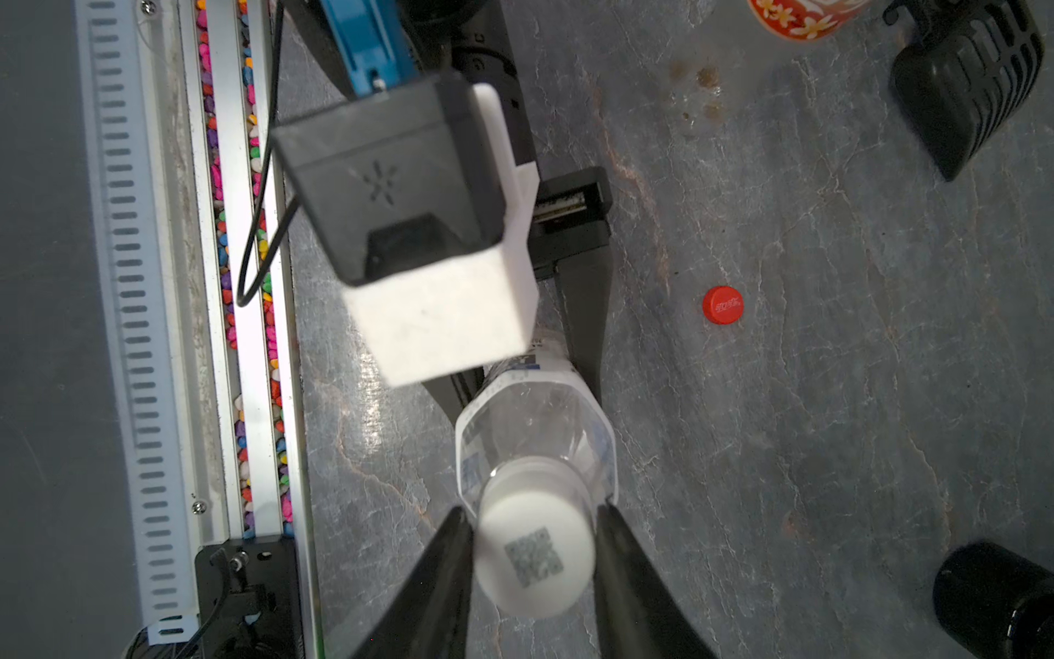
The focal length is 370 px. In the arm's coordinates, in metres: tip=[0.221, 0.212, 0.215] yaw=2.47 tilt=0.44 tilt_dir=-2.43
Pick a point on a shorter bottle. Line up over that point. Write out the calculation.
Shorter bottle: pixel (543, 543)
Going straight down, the gripper lands at: (532, 531)
Gap right in the image ≈ 0.002 m
Gap up in the image ≈ 0.002 m
Image right, in the arm's axes = (cos(yaw), sin(yaw)) = (cos(2.47), sin(2.47)) = (-0.783, 0.622)
Image up, in the arm's axes = (-sin(yaw), cos(yaw)) = (-0.622, -0.783)
Move = gap right * image right + gap up * image up = 0.002 * (-0.783, 0.622) + 0.002 * (-0.622, -0.783) = (-0.003, 0.000) m
Target = tip + move = (0.221, 0.212) + (-0.003, 0.000) = (0.218, 0.212) m
Length of the move = sqrt((-0.003)^2 + 0.000^2) = 0.003 m
Lined up before moving (within 0.02 m)? 0.003 < 0.02, so yes
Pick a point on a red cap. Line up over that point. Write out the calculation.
Red cap: pixel (722, 303)
Going straight down, the gripper lands at: (532, 531)
Gap right in the image ≈ 0.169 m
Gap up in the image ≈ 0.058 m
Image right, in the arm's axes = (cos(yaw), sin(yaw)) = (cos(2.47), sin(2.47)) = (-0.783, 0.622)
Image up, in the arm's axes = (-sin(yaw), cos(yaw)) = (-0.622, -0.783)
Move = gap right * image right + gap up * image up = 0.169 * (-0.783, 0.622) + 0.058 * (-0.622, -0.783) = (-0.168, 0.060) m
Target = tip + move = (0.221, 0.212) + (-0.168, 0.060) = (0.053, 0.272) m
Length of the move = sqrt((-0.168)^2 + 0.060^2) = 0.178 m
Lined up before moving (within 0.02 m)? 0.178 >= 0.02, so no
